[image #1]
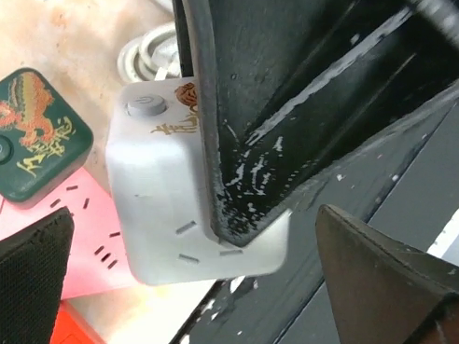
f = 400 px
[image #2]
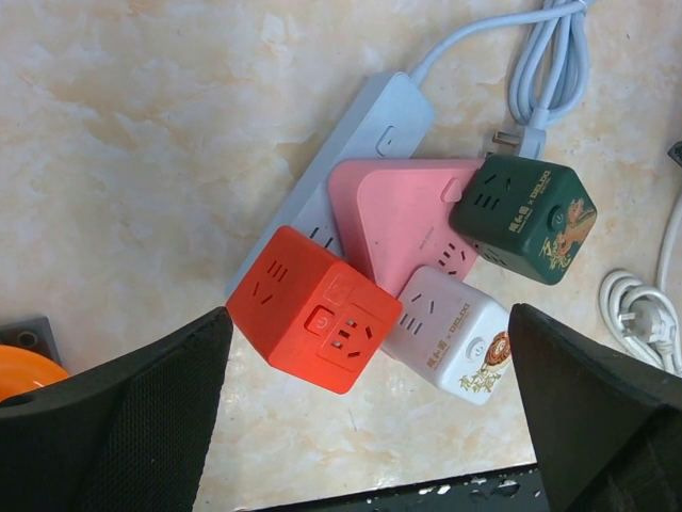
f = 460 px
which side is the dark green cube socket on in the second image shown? Right
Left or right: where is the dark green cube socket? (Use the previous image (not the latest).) Left
